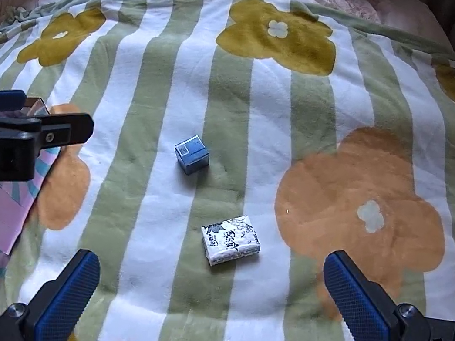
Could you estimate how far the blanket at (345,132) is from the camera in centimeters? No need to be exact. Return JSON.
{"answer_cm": 36}
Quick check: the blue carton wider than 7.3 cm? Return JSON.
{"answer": false}
